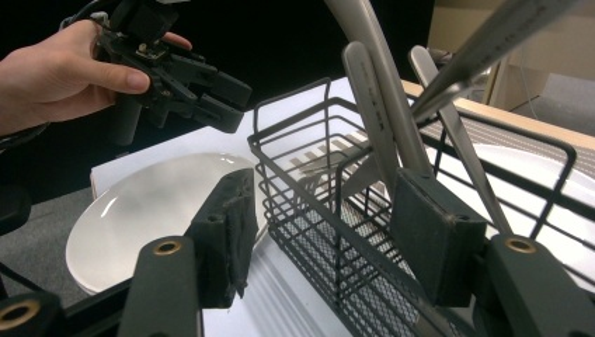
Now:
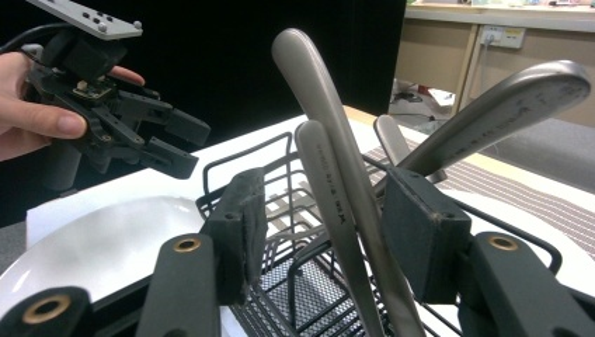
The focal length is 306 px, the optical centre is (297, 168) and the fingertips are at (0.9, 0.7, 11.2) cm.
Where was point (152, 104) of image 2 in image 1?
[199, 66]
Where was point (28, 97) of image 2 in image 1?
[100, 58]
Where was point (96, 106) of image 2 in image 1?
[154, 66]
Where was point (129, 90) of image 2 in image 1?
[180, 54]
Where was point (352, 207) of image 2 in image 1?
[390, 115]
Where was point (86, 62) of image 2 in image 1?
[147, 25]
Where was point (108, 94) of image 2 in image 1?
[163, 56]
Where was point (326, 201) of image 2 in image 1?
[368, 111]
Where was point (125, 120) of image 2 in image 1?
[178, 79]
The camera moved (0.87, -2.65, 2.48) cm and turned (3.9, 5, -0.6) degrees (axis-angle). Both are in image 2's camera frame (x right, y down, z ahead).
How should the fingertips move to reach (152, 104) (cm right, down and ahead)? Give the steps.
Match in image 1: (199, 66)
Lens distortion: small
With the camera's turn undone = (199, 66) rotated by (-3.9, -5, 0.6) degrees = (172, 85)
Parallax in x = 172 - 152 = 20 px
Pixels from centre = 172 - 297 = -125 px
Depth = (focal length * move right - pixels from centre * move ahead) / parallax = (306 * 0.87 - (-125) * 2.48) / 20 = (266.22 - (-310)) / 20 = 576.22 / 20 = 28.8 cm
Right of the camera = (x - centre x) * depth / focal length = (152 - 297) * 28.8 / 306 = -13.6 cm
Down from the camera = (y - centre y) * depth / focal length = (104 - 168) * 28.8 / 306 = -6.0 cm
Offset = (right, down, depth) - fingertips = (-13.6, -6.0, 28.8) - (0.9, 0.7, 11.2) = (-14.5, -6.7, 17.6) cm
Between the fingers? no
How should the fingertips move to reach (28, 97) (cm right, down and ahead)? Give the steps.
Match in image 1: (100, 58)
Lens distortion: small
With the camera's turn undone = (100, 58) rotated by (-3.9, -5, 0.6) degrees = (66, 73)
Parallax in x = 66 - 28 = 38 px
Pixels from centre = 66 - 297 = -231 px
Depth = (focal length * move right - pixels from centre * move ahead) / parallax = (306 * 0.87 - (-231) * 2.48) / 38 = (266.22 - (-572.88)) / 38 = 839.1 / 38 = 22.1 cm
Right of the camera ~ -19.6 cm
Down from the camera ~ -5.2 cm
Offset = (right, down, depth) - fingertips = (-19.6, -5.2, 22.1) - (0.9, 0.7, 11.2) = (-20.5, -5.9, 10.9) cm
Between the fingers? no
